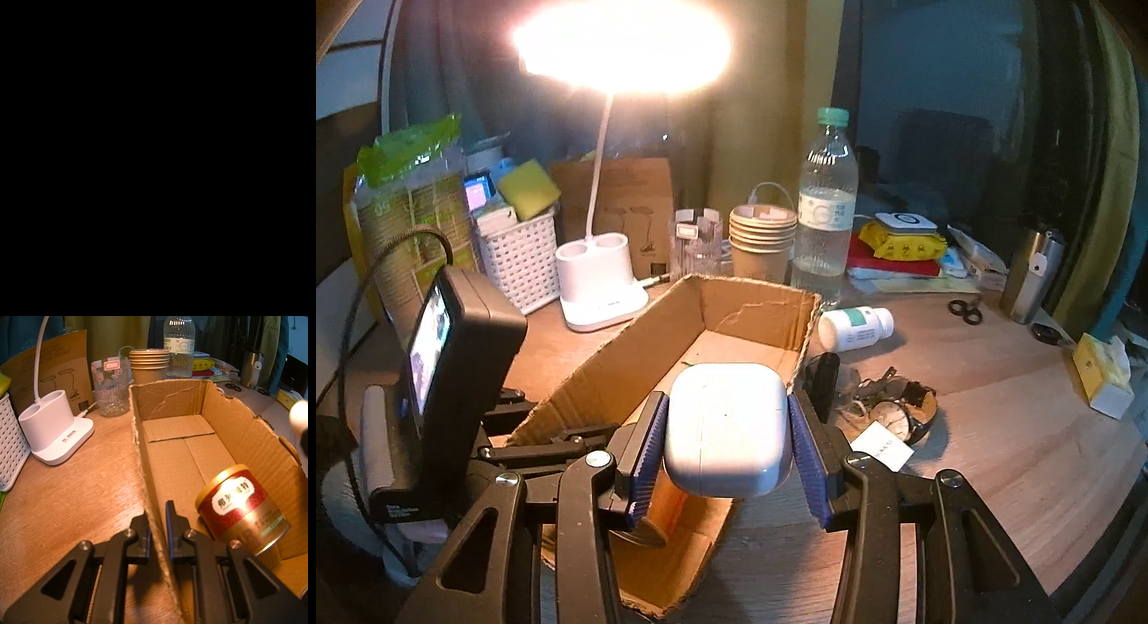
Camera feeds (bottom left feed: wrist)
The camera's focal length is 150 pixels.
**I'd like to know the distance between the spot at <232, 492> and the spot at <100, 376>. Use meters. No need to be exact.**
approximately 0.23 m

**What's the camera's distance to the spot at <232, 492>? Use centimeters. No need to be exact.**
approximately 8 cm

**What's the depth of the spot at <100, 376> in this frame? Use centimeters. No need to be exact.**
approximately 18 cm

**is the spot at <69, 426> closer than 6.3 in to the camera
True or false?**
false

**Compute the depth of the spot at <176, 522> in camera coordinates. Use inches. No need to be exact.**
approximately 3 in

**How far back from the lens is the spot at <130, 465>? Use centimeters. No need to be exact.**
approximately 17 cm

